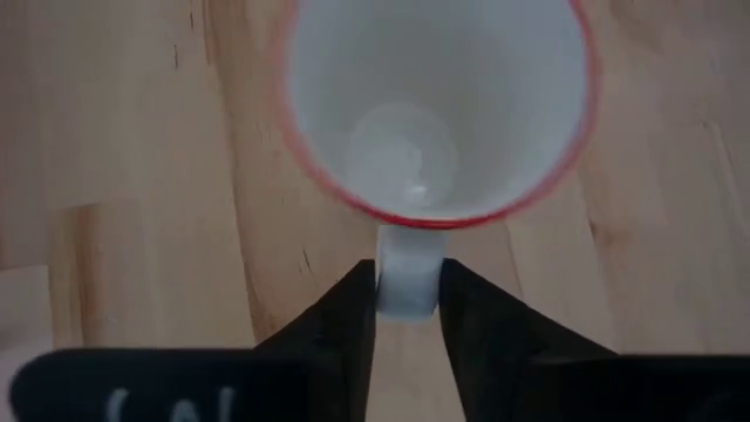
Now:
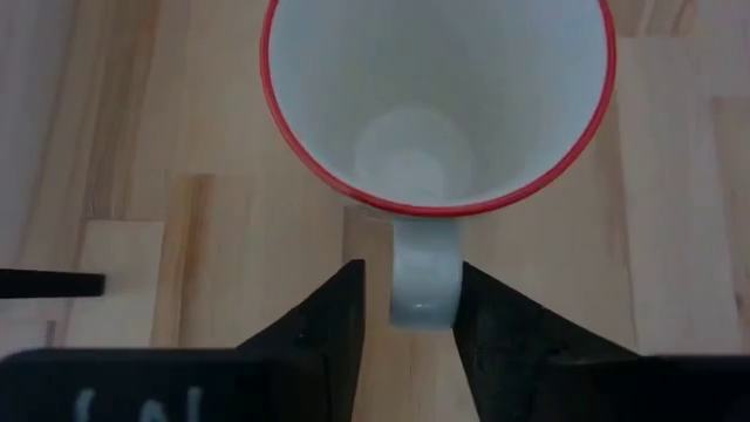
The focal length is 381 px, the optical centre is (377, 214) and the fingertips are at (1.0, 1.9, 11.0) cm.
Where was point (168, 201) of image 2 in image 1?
[48, 240]
